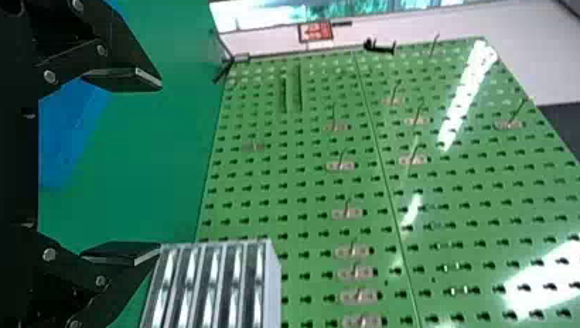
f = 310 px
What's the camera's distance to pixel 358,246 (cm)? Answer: Pixel 358,246 sits about 70 cm away.
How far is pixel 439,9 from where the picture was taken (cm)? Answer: I'd estimate 154 cm.
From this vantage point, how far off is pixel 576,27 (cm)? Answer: The camera is 128 cm from pixel 576,27.
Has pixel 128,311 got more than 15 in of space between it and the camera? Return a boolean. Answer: True
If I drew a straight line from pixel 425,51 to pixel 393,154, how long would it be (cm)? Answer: Best guess: 53 cm.
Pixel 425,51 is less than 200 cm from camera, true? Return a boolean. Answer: True
